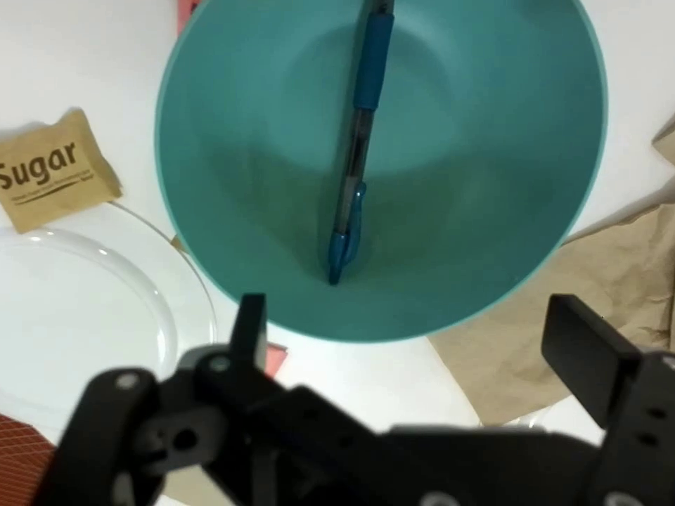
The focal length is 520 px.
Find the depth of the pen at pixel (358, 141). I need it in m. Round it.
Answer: 0.25 m.
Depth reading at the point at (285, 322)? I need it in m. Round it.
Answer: 0.23 m.
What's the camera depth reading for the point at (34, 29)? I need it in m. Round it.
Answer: 0.23 m.
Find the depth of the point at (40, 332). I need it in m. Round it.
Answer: 0.30 m.
